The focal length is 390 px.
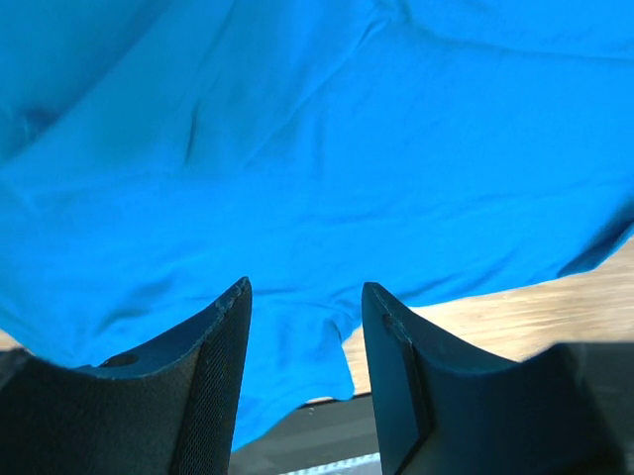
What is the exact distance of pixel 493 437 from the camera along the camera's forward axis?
0.165 ft

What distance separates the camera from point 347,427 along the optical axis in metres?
0.386

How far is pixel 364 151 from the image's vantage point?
0.222 metres

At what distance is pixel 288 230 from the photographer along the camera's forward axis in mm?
237

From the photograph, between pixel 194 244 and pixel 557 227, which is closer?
pixel 194 244

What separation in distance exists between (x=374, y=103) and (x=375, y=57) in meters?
0.023

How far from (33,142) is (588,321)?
50.3cm

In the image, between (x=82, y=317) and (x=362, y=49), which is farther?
(x=82, y=317)

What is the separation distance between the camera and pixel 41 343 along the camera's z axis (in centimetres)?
22.8

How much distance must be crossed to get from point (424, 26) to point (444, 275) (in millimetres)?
179

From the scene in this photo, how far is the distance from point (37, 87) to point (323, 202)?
0.146 m

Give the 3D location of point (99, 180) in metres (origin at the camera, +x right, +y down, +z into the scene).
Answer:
(-0.104, -0.028, 0.184)

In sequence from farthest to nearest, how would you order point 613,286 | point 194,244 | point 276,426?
point 613,286
point 276,426
point 194,244

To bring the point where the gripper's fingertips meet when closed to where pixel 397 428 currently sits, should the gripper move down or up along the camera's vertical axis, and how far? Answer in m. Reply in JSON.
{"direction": "down", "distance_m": 0.026}

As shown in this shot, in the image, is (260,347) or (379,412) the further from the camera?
(260,347)

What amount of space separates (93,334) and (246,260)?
103mm

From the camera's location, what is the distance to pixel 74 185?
0.593 feet

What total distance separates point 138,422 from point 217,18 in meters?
0.161

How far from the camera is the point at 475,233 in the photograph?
285mm

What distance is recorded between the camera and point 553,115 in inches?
9.67

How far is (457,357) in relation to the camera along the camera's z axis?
0.074m

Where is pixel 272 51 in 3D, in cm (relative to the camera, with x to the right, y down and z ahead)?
(-2.0, -8.5, 17.6)

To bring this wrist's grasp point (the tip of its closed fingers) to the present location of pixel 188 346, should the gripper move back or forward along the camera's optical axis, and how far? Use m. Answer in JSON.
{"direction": "back", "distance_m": 0.066}

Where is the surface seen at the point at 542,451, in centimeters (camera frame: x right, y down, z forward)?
(2.4, 2.2, 4.0)

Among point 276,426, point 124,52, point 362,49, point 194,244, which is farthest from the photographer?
point 276,426

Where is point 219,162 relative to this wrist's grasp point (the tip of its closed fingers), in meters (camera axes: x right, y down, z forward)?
(-0.047, -0.058, 0.050)

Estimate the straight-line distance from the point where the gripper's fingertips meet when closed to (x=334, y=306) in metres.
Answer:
0.137
